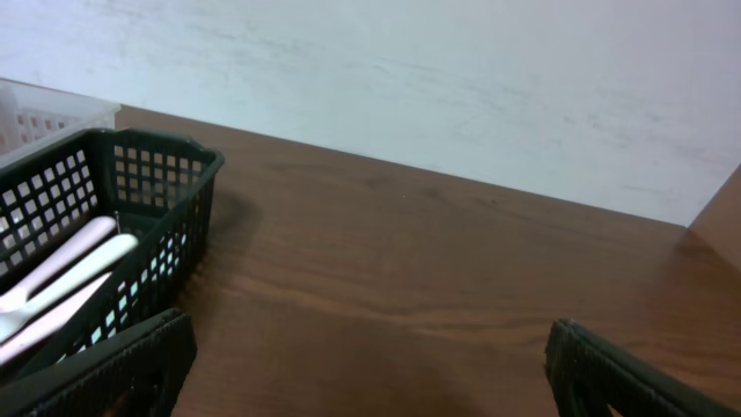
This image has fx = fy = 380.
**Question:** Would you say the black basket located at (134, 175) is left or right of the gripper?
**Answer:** left

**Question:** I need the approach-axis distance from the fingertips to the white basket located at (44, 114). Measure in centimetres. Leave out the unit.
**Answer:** 30.6

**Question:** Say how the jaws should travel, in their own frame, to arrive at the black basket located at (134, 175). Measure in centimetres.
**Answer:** left 22.4, then down 4.9, then forward 26.3

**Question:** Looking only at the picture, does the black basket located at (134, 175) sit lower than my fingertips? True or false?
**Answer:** False

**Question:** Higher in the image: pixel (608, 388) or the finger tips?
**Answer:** The finger tips

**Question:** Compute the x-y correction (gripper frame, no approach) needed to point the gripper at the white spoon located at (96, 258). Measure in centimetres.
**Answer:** left 22.3, then down 9.4

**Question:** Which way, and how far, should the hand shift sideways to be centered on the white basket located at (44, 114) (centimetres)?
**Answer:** left 32.8

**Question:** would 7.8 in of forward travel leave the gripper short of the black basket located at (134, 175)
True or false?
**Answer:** True

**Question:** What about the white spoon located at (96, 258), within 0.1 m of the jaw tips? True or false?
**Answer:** False

